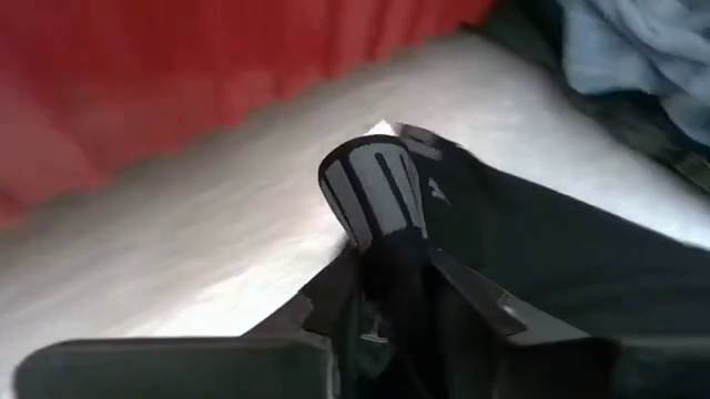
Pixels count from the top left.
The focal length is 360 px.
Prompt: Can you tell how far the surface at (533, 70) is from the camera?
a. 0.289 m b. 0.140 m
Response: a

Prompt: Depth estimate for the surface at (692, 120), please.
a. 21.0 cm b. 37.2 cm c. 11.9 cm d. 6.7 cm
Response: a

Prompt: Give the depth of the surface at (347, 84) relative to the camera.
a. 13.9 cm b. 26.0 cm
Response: b

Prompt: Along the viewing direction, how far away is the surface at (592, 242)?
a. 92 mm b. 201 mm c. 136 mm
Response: b

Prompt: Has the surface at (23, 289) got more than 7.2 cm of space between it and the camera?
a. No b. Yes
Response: b

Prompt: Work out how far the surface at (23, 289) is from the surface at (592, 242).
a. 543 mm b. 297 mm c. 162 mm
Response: b

